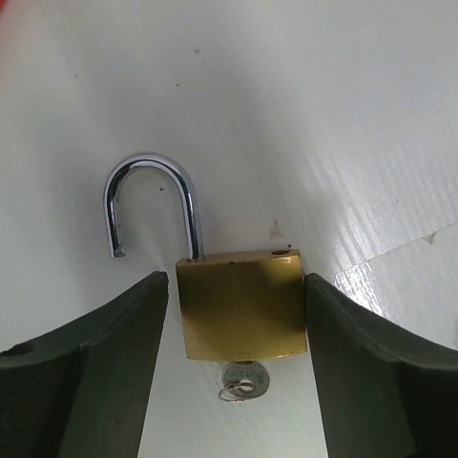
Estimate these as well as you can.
- Measure the sideways offset of the lock at (241, 300) from the jaws.
- It comes to 4 mm to the right.
